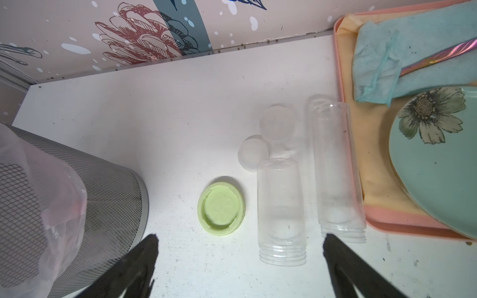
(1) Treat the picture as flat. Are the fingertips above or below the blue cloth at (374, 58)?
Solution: below
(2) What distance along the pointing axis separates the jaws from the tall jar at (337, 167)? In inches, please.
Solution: 6.6
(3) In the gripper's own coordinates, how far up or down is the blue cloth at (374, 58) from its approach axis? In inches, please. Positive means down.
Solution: -3.4
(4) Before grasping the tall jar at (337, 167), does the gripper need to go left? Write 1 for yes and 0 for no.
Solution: 0
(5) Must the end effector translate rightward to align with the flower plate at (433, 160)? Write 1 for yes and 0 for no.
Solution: 1
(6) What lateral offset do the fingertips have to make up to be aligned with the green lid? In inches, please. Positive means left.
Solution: 1.2
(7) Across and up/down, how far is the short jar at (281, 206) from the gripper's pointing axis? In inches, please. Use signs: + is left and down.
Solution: -2.6, 4.5
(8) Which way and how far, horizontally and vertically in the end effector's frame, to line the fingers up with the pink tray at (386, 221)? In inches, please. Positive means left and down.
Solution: -8.1, 4.1
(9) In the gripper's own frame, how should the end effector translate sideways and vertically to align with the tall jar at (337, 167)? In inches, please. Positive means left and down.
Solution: -6.2, 2.4
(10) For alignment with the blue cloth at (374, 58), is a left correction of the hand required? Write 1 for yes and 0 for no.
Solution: 0
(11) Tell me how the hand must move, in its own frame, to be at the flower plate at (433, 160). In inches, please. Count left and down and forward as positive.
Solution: -10.8, 1.3, 5.7
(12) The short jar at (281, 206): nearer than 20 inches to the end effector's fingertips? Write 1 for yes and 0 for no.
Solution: 1
